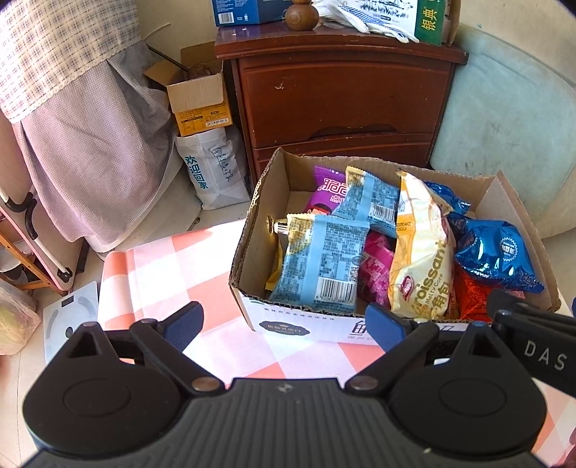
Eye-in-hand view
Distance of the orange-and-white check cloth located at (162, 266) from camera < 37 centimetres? yes
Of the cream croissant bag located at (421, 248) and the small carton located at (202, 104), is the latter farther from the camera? yes
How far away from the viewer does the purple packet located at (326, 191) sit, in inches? 11.1 inches
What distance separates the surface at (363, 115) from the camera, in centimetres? 46.6 centimetres
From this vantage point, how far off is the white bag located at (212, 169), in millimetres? 646 millimetres
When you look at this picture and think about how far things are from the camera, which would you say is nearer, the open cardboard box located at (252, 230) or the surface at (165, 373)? the surface at (165, 373)
